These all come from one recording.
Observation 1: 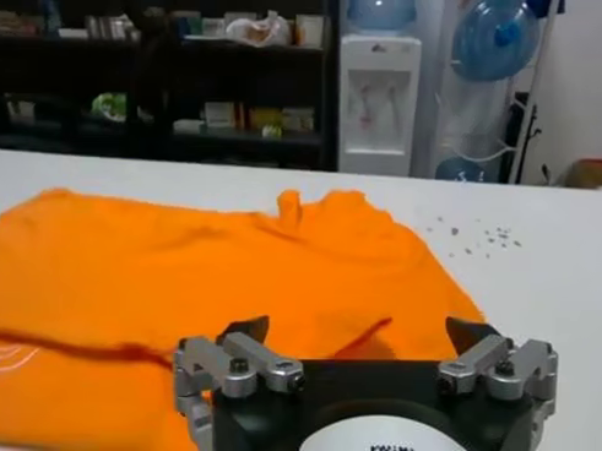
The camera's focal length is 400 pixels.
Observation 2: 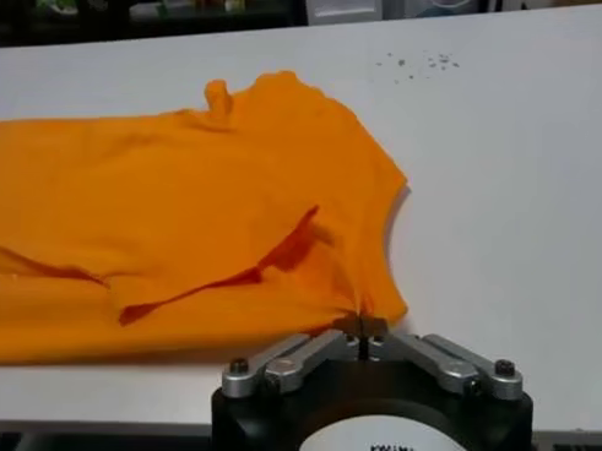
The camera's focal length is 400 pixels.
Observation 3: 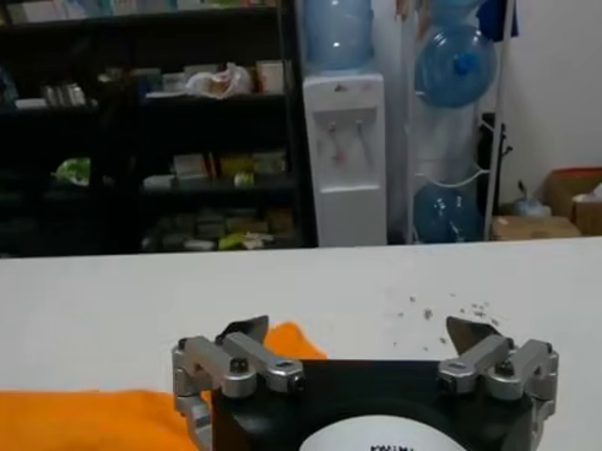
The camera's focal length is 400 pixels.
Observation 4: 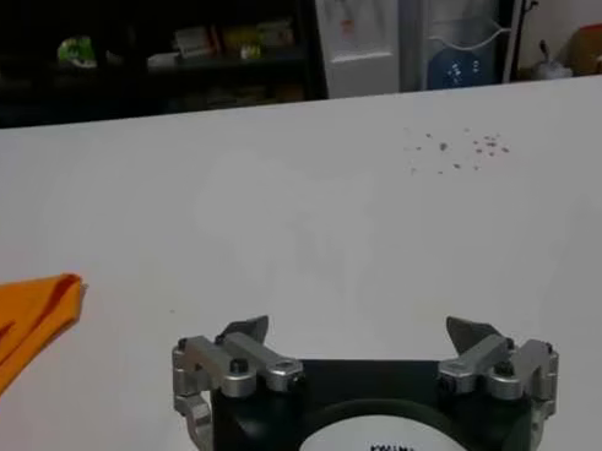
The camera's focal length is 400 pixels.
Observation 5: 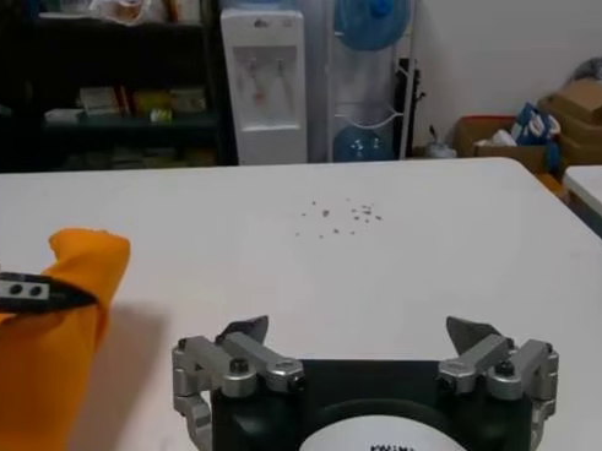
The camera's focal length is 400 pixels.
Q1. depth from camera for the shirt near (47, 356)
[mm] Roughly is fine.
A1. Close to 243 millimeters.

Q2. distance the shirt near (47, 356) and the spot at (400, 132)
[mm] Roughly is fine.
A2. Approximately 1758 millimeters.

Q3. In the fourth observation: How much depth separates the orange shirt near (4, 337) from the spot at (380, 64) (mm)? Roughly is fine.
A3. Roughly 1192 millimeters farther from the camera.

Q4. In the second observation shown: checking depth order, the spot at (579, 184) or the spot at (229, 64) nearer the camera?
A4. The spot at (579, 184) is nearer the lens.

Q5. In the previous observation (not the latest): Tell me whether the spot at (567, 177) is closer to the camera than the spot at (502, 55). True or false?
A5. true

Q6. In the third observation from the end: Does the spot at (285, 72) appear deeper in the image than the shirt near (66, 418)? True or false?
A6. true

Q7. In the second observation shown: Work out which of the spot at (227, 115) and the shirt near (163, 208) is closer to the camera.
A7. The nearer one is the shirt near (163, 208).

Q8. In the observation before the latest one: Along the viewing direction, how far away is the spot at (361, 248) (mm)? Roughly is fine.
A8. 373 millimeters, roughly.

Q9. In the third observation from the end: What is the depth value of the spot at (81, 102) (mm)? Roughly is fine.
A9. About 1737 millimeters.

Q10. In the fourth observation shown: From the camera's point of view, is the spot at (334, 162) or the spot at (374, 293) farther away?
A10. I'd go with the spot at (334, 162).

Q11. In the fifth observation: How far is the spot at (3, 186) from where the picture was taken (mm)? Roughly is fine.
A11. It's 621 millimeters away.

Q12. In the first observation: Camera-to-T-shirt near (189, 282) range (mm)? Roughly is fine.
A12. It's roughly 391 millimeters from the lens.

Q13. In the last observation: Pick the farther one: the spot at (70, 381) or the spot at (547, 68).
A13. It's the spot at (547, 68).

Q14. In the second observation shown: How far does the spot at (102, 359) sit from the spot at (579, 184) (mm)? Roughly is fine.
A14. Just about 397 millimeters.

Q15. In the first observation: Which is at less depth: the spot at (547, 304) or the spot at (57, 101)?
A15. The spot at (547, 304) is closer.

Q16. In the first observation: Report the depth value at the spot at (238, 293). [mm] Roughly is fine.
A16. About 374 millimeters.

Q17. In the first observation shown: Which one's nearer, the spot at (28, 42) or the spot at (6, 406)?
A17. The spot at (6, 406) is nearer.

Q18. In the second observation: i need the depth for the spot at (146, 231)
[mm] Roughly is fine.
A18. About 347 millimeters from the camera.

